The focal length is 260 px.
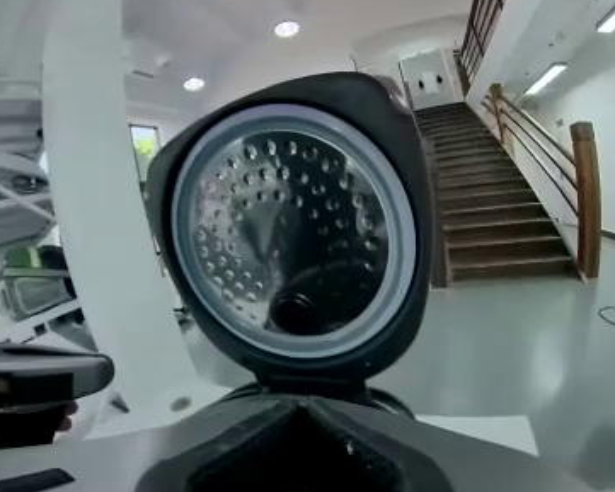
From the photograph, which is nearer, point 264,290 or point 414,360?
point 264,290

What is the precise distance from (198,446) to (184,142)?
8.87 inches

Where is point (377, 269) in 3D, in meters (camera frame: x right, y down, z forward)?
(0.056, 0.019, 0.200)

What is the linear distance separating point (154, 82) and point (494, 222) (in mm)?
7001

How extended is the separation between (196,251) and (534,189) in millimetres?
3531

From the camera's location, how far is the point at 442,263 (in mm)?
2047

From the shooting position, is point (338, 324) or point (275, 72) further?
point (275, 72)

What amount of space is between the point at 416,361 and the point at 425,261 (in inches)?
55.33

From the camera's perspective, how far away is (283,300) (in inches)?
9.26

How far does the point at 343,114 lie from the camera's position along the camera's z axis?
0.532ft

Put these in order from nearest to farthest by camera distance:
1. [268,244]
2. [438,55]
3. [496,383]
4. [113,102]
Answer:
1. [268,244]
2. [113,102]
3. [496,383]
4. [438,55]

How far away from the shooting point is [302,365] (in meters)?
0.239

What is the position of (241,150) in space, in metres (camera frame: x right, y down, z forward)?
(-0.055, -0.080, 0.206)

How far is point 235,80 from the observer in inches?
224.22

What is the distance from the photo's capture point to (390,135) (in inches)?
6.08

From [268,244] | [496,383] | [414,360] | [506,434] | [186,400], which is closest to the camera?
[268,244]

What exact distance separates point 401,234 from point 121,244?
0.876 m

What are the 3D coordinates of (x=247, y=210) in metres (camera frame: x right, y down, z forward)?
(-0.052, -0.032, 0.223)

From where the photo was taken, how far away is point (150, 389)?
734 mm

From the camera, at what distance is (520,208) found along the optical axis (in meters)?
2.346

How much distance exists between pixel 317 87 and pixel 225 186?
0.114 meters

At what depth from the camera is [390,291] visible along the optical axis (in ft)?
0.646

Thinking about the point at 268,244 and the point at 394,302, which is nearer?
the point at 394,302
